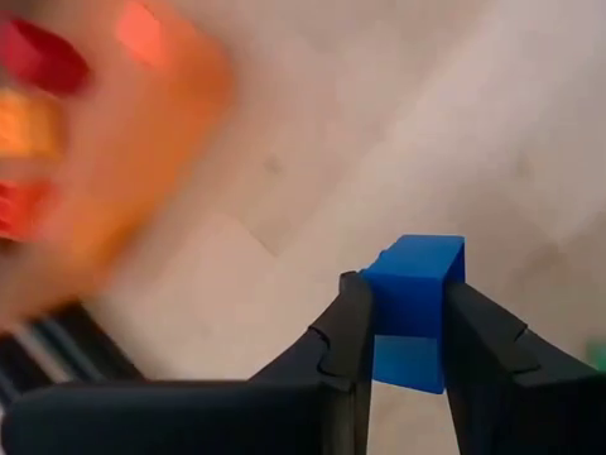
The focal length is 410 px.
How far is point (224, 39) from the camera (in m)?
0.210
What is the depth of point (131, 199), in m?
0.204
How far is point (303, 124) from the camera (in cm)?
20.3
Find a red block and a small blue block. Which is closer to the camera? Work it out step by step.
Red block: pixel (41, 58), depth ~ 20.1 cm
Small blue block: pixel (422, 264), depth ~ 10.2 cm
Comparison: 10.2 < 20.1
Closer to the camera: small blue block
